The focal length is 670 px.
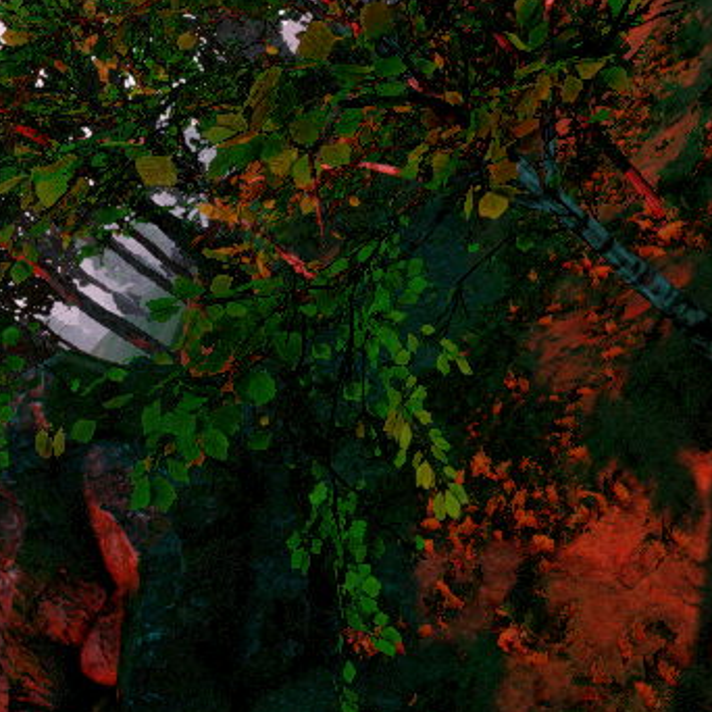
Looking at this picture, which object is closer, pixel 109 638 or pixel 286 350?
pixel 286 350

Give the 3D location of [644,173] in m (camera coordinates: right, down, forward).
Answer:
(6.01, -3.80, 13.14)

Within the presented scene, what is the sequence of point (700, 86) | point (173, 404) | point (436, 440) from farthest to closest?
point (700, 86), point (173, 404), point (436, 440)

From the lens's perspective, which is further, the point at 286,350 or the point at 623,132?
the point at 623,132

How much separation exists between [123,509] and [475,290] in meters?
9.29

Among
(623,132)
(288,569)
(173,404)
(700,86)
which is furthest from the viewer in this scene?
(623,132)

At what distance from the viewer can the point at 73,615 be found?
9.37 meters

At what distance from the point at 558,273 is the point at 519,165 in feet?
26.7

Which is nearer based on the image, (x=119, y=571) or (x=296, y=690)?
(x=296, y=690)

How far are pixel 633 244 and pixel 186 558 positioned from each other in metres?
8.20

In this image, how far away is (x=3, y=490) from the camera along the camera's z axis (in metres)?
10.2

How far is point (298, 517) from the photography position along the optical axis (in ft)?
32.4

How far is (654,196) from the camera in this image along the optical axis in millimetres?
10350

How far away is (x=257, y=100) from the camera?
7.50 ft

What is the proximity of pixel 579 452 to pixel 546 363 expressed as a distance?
2311 mm

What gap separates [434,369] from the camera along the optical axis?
1214 cm

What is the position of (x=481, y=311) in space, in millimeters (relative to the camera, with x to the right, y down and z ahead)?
(2788, -1000, 14236)

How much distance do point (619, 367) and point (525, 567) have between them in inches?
110

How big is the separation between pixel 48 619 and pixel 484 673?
5.76m

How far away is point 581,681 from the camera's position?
21.0ft

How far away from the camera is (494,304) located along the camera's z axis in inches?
546

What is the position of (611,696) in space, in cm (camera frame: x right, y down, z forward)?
(236, 310, 607)

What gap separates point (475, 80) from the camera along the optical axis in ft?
15.6
